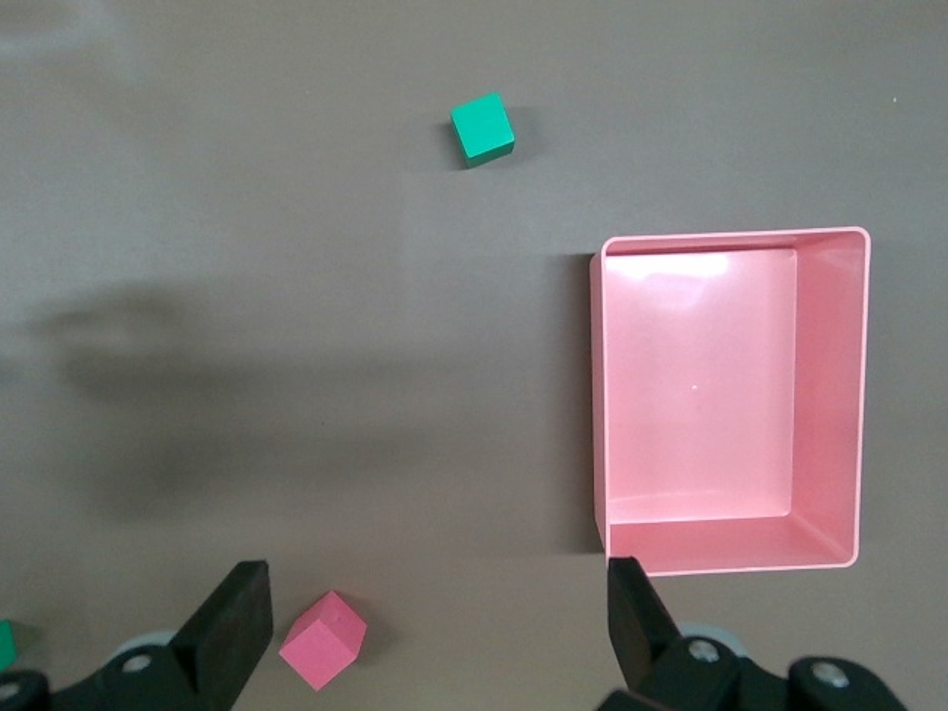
To grasp the green cube @ <482, 125>, what opening width is needed?

5.0 cm.

